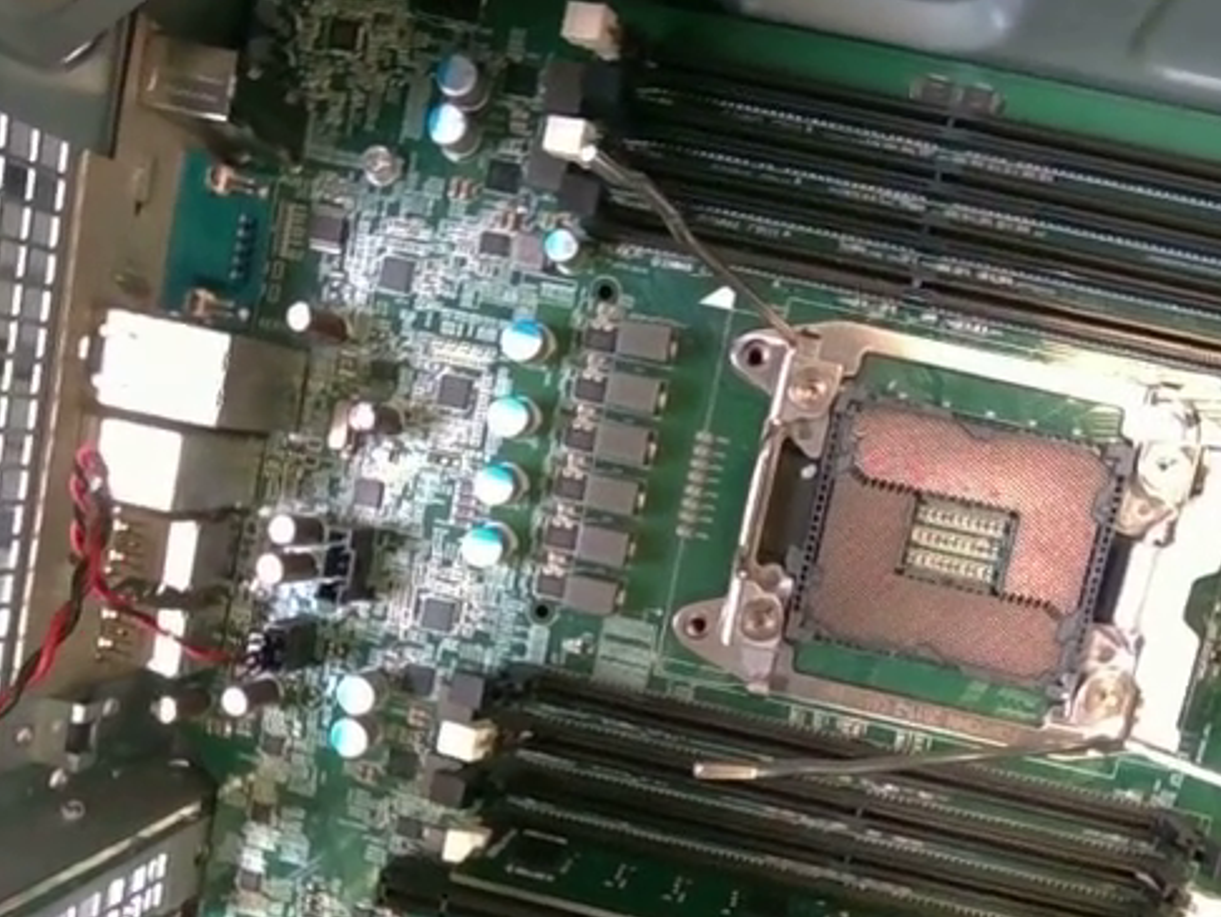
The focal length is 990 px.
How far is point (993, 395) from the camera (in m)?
0.197
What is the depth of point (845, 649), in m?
0.203
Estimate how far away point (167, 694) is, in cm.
20.7
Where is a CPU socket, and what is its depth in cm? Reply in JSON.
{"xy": [976, 553], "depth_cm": 19.9}
